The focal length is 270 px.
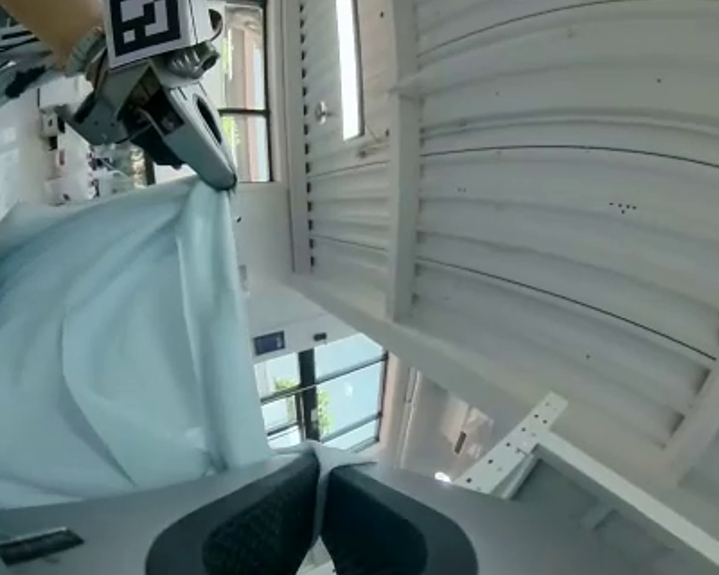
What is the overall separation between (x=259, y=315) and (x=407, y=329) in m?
2.253

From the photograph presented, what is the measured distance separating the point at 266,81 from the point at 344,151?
1819 mm

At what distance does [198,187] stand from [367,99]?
8.069 feet

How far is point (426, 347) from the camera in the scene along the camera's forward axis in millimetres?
1775

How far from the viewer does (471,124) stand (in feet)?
4.895

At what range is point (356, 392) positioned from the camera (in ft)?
17.938

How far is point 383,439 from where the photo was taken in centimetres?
622.6

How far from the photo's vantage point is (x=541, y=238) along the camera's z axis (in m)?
1.311

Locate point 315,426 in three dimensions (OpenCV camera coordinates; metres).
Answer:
(-0.840, 2.794, 4.985)

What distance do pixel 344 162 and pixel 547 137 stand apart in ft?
6.098

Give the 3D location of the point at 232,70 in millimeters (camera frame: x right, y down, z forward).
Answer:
(-1507, -2835, 2822)

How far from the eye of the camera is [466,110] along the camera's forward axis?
1.494m

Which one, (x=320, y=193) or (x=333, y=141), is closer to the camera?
(x=333, y=141)

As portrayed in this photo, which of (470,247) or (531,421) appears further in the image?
(470,247)

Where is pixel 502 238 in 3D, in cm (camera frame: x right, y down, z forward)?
(81.3, -28.9, 149.8)

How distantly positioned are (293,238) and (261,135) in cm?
144.2

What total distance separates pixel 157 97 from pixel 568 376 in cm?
178.4

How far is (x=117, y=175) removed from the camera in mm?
2258

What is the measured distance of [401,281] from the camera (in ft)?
6.718

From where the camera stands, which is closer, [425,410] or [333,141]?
[333,141]

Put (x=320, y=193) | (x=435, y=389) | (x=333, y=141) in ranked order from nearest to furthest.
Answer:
(x=333, y=141)
(x=320, y=193)
(x=435, y=389)

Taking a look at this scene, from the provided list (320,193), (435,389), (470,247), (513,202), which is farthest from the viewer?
(435,389)

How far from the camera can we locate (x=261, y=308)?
3.470m
